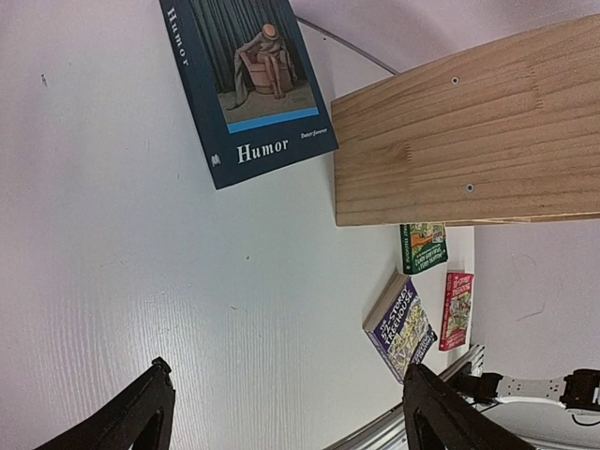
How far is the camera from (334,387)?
45.4 centimetres

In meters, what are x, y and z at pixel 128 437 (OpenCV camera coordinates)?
(-0.041, 0.055, 0.061)

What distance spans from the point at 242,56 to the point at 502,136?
0.303m

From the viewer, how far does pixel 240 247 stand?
370 mm

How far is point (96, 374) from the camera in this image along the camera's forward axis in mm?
253

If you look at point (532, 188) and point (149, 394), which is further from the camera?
point (532, 188)

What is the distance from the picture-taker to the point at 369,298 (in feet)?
1.693

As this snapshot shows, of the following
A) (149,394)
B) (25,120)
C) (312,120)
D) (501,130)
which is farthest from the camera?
(312,120)

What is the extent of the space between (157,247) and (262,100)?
0.660 ft

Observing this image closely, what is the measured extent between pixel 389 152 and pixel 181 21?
11.82 inches

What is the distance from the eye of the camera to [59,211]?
0.247 m

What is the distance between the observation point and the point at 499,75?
273mm

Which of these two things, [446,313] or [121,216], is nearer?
[121,216]

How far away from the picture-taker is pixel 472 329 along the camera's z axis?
2.914ft

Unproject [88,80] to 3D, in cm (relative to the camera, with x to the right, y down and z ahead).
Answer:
(-20.9, -14.5, 26.3)

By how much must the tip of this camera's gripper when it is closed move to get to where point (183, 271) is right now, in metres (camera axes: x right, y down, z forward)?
(-0.114, 0.002, 0.231)

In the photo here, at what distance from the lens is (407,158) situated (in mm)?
376

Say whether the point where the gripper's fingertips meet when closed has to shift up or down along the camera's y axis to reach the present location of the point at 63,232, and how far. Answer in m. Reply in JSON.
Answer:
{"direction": "up", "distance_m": 0.041}

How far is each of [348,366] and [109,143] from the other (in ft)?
1.511

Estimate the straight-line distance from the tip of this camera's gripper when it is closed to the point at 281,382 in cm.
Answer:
34.4

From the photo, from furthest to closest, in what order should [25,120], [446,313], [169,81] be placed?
[446,313]
[169,81]
[25,120]

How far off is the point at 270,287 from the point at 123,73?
0.306 metres

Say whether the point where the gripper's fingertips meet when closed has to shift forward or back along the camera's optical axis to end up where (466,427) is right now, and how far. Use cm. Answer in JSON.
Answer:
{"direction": "back", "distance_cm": 3.8}

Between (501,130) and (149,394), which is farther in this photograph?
(501,130)

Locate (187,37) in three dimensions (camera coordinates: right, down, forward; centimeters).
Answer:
(-11.1, -19.8, 29.4)

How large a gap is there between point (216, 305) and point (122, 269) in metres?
0.113

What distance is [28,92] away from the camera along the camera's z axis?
0.223 meters
